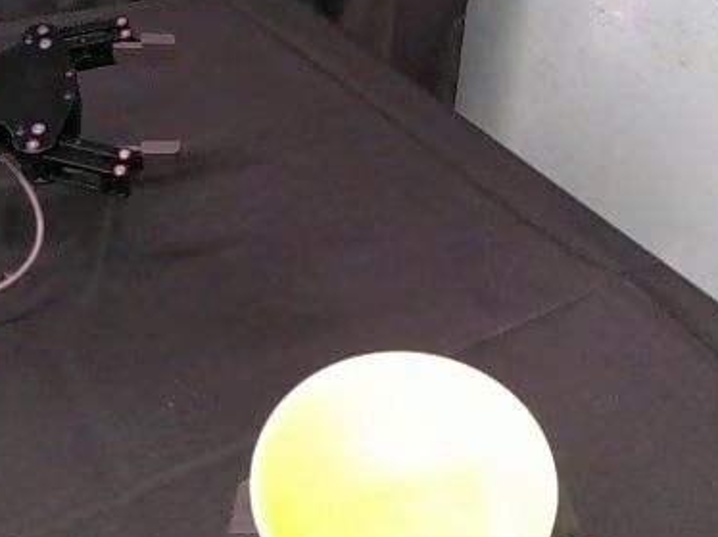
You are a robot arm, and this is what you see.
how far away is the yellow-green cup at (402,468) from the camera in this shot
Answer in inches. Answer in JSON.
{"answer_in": 7.0}
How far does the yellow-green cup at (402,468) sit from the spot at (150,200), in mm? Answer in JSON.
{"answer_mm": 379}
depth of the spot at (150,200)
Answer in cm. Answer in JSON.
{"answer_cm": 51.2}
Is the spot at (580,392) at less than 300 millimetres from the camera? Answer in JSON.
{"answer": false}
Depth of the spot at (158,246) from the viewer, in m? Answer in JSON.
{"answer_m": 0.474}
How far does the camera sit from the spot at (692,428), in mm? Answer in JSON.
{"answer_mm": 369}
